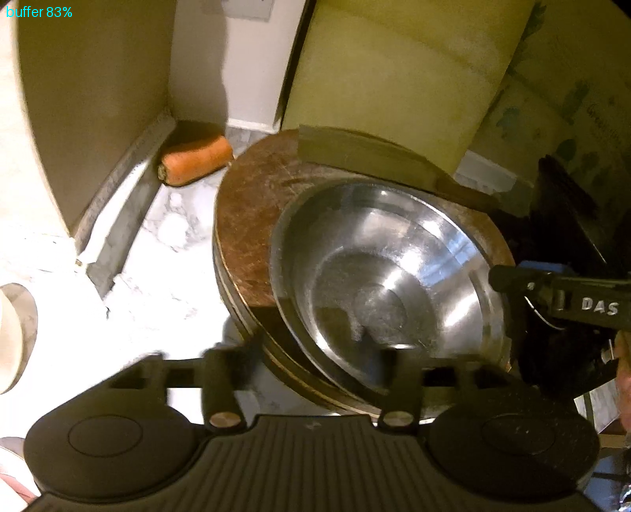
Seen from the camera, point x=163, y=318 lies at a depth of 0.234 m.
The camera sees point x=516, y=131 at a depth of 0.461 m.
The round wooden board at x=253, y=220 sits 0.244 m from the camera.
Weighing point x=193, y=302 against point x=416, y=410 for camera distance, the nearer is point x=416, y=410.
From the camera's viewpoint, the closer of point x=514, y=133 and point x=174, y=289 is point x=174, y=289.
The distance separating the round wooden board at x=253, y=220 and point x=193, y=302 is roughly 0.092 m.
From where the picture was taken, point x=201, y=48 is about 0.259 m away.
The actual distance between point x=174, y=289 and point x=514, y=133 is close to 0.661 m.
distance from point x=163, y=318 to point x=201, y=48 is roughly 0.301 m
